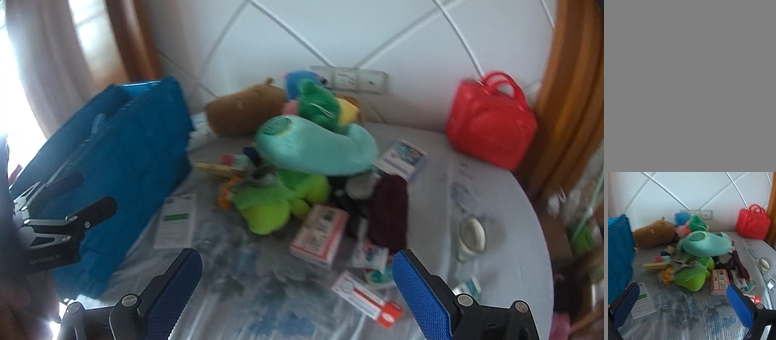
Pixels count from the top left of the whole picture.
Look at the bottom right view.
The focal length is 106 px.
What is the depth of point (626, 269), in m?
0.357
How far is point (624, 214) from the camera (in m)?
0.350
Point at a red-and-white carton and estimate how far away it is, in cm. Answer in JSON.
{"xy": [719, 281], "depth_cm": 41.6}
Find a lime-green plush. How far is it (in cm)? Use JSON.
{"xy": [692, 280], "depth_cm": 39.4}
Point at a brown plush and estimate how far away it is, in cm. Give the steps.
Pixel: (655, 237)
Edge pixels: (652, 222), (657, 245)
Span in pixels = sqrt((657 - 652)**2 + (245 - 222)**2) = 24 px
Actual span ~ 14.6 cm
Distance = focal length * actual span / span in pixels = 106 * 14.6 / 24 = 64.5 cm
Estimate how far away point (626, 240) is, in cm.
36.3
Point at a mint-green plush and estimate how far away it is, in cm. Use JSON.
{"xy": [704, 244], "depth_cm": 37.7}
